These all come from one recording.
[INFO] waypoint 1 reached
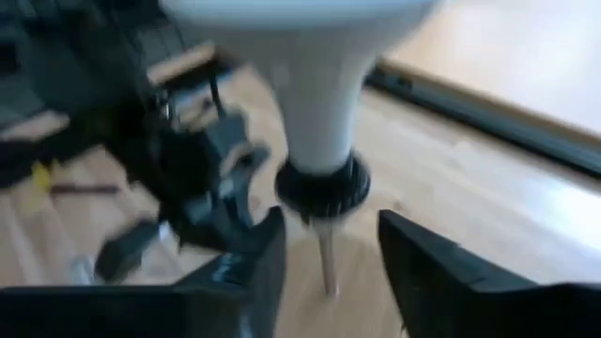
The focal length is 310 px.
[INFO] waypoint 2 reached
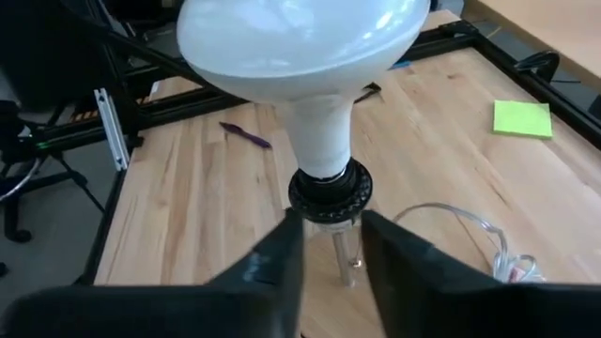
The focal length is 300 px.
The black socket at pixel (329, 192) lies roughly 8.8 cm from the fingertips.
